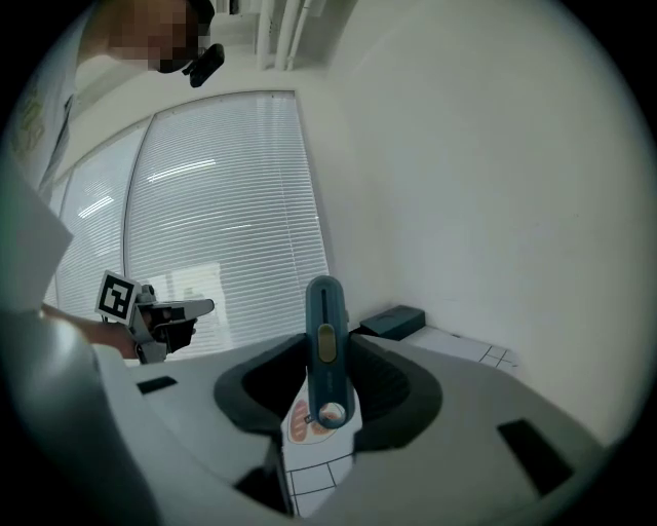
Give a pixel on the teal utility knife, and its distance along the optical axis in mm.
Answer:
(325, 354), 100 mm

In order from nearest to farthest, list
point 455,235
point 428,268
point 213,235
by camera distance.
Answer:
point 455,235 → point 428,268 → point 213,235

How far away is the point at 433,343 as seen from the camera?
42.8 cm

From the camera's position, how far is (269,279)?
2.240 ft

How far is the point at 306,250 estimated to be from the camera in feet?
2.43

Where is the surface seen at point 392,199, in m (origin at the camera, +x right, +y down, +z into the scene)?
(0.278, -0.267, 0.626)

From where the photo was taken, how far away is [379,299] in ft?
2.52

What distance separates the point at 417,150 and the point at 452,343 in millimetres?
669

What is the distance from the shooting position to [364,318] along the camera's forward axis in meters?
0.74

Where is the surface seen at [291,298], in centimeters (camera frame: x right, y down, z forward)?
(-17.8, 17.6, 70.2)

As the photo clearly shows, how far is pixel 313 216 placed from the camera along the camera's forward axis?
0.76m

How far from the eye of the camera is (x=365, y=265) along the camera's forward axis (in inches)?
30.03

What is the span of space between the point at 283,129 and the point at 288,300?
980 mm

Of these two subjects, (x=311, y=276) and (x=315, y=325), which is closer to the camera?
(x=315, y=325)

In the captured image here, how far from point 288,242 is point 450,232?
25.54 inches

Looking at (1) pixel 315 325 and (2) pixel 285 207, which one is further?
(2) pixel 285 207

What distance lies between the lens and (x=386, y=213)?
0.68 metres

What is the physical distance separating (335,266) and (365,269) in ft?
0.53
